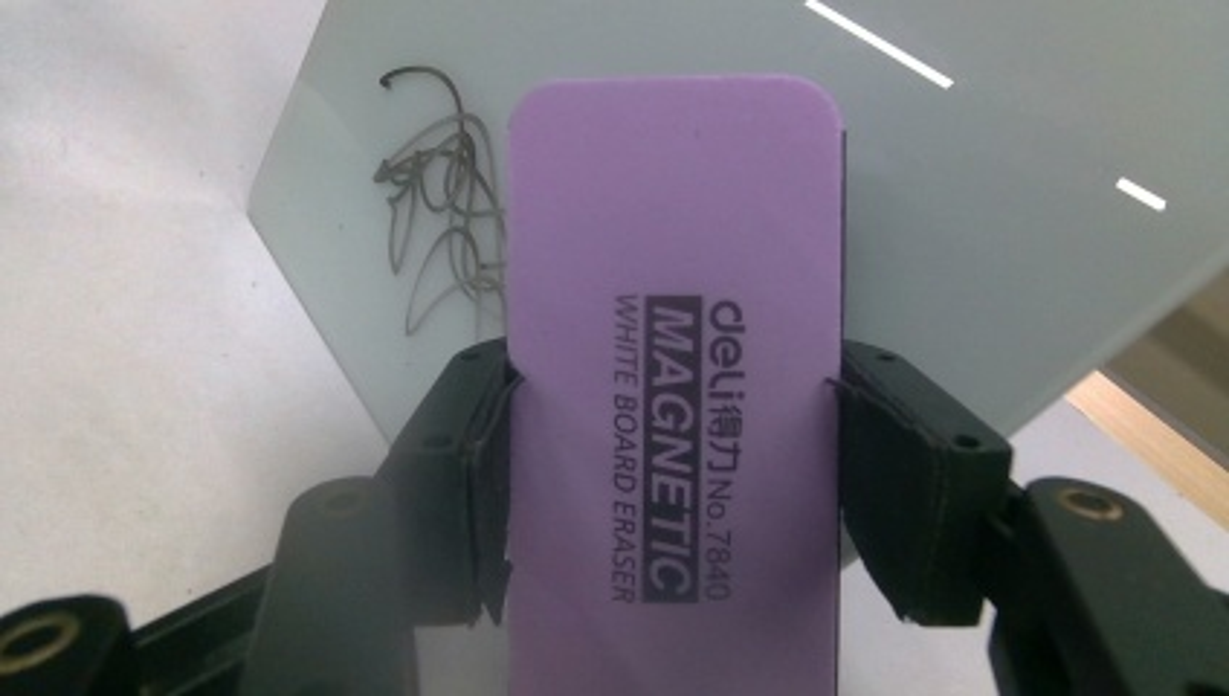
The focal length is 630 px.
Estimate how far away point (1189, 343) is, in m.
1.18
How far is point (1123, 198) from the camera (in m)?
0.09
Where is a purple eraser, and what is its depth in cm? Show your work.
Location: (676, 181)
Edge pixels: (523, 385), (827, 385)
Apparent size = 827 - 523 = 304 px
Real size ≈ 3.9 cm
Depth = focal length * real size / apparent size = 630 * 3.9 / 304 = 8.1 cm
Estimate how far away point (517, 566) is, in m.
0.08
